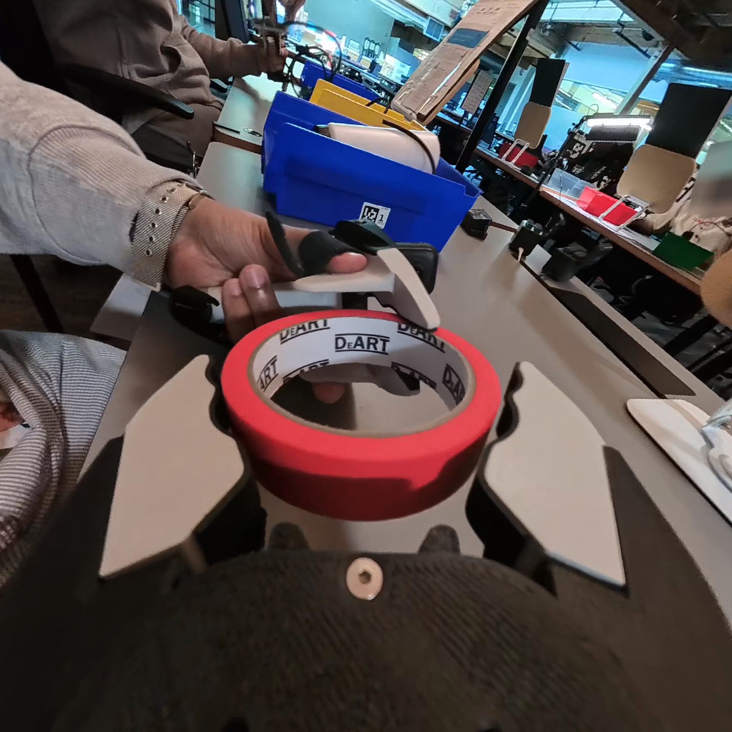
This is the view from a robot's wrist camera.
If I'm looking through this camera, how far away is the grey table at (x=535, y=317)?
Approx. 45.5 cm
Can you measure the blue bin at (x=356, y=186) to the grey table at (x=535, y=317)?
Approx. 31.3 cm
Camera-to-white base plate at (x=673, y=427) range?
Approx. 35.3 cm
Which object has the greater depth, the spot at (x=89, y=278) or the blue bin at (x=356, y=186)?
The spot at (x=89, y=278)
